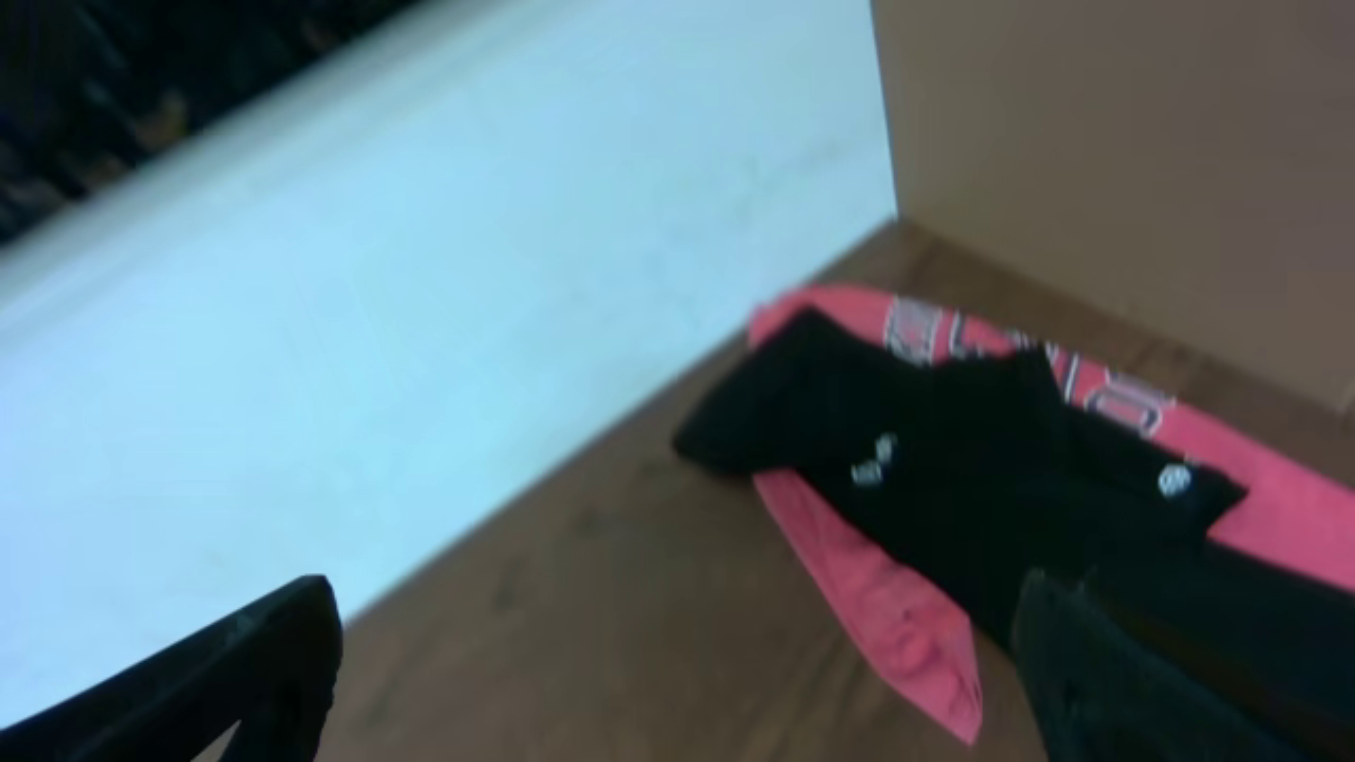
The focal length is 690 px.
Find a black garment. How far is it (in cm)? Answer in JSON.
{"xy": [996, 483], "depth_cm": 47.7}
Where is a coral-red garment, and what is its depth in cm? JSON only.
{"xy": [1292, 521], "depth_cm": 41.8}
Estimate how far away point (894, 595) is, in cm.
46.3
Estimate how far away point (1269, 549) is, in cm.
41.2
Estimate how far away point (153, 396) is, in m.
0.440
